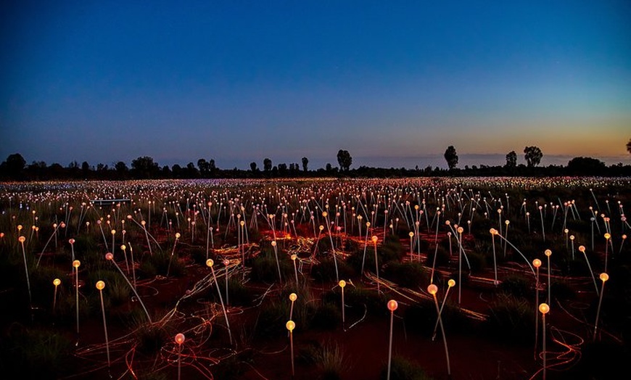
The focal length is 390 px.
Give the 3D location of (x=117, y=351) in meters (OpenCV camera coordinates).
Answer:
(-1.96, 1.60, 3.88)

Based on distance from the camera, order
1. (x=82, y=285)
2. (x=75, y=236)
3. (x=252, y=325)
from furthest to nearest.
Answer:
1. (x=75, y=236)
2. (x=82, y=285)
3. (x=252, y=325)

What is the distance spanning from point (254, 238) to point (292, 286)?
4838mm

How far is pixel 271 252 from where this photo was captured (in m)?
7.42

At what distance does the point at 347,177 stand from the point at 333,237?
137ft

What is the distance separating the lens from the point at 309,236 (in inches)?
417

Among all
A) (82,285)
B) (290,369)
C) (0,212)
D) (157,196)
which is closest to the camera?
(290,369)

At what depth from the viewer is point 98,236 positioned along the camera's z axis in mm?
9570

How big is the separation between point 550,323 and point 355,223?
26.6ft

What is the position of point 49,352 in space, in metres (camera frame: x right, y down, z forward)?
(-2.33, 1.43, 3.43)

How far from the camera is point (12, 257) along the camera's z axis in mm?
6402

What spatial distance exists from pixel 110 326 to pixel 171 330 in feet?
2.70

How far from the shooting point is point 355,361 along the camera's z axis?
3.70 meters

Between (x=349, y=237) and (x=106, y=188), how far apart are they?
2221 centimetres

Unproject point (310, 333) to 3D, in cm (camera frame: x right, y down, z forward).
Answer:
(-5, 159, 434)

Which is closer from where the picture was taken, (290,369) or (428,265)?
(290,369)

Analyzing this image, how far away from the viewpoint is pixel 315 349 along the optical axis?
3.83 meters

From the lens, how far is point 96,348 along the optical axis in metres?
3.92

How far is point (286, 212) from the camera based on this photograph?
13727mm

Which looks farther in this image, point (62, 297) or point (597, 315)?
point (62, 297)

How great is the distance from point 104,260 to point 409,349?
19.3ft

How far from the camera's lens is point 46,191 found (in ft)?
75.0

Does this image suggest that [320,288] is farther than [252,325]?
Yes
